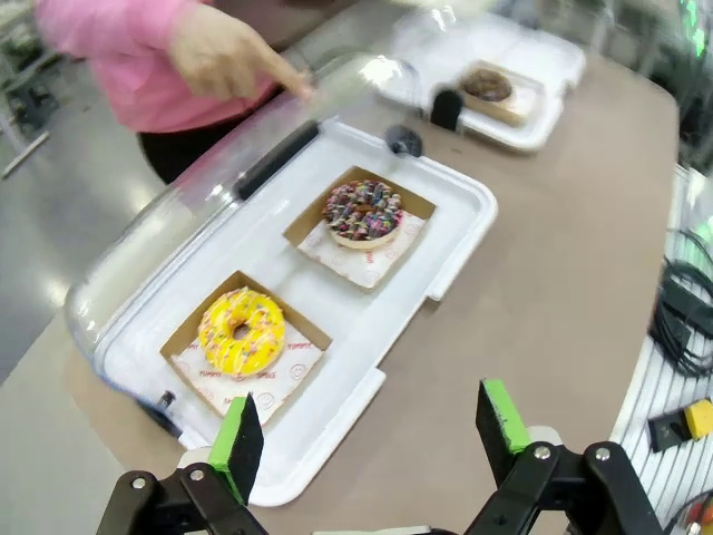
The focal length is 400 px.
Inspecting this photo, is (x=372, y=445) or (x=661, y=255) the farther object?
(x=661, y=255)

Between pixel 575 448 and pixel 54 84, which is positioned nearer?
pixel 575 448

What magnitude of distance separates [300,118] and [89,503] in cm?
145.5

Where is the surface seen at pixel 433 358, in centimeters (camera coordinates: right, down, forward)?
(8.3, 9.0, 41.8)

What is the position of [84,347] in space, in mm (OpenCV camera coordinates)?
(-203, 55, 250)

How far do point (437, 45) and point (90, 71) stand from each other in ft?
11.57

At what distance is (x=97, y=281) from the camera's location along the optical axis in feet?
0.91

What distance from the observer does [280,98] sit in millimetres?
371

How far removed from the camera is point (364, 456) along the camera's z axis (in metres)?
0.37

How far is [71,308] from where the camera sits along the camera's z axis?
265 millimetres

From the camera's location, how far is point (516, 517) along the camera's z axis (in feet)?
0.23

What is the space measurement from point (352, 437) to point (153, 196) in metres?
1.81

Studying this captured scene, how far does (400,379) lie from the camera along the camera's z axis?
408mm

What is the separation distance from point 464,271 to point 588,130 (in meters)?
0.40

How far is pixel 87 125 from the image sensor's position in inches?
86.41

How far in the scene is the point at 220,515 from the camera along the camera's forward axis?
0.07 meters

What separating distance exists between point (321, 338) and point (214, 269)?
17.2cm

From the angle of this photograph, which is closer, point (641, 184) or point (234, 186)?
point (234, 186)

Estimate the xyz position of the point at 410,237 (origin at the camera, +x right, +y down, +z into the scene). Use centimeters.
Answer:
(6.7, -4.3, 48.8)

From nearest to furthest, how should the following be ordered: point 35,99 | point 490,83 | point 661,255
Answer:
point 661,255
point 490,83
point 35,99

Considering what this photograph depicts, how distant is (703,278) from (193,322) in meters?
0.90

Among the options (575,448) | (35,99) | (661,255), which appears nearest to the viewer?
(575,448)

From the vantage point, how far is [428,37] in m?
0.48
